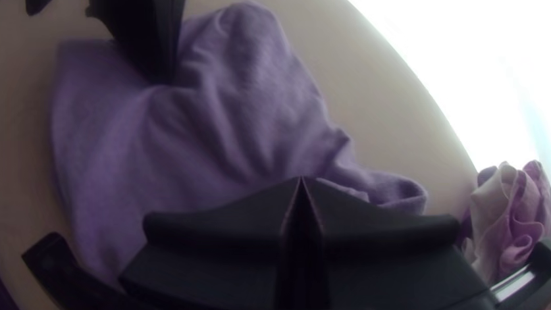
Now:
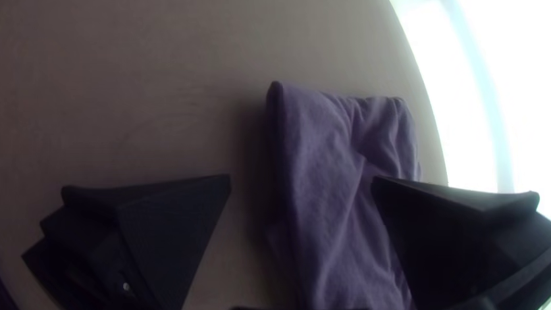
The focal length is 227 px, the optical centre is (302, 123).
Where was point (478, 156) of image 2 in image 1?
[459, 49]
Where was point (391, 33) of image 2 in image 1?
out of view
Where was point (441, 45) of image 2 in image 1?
out of view
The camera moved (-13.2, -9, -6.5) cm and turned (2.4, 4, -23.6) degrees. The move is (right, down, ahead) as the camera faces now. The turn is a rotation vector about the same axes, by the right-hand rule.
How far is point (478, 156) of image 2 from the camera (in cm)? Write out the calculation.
Match in image 1: (459, 49)
Lens distortion: too large to triangulate
Estimated depth ≈ 46.3 cm
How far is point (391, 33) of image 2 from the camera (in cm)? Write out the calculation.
Match in image 1: out of view, so can't triangulate
Estimated depth ≈ 40.0 cm
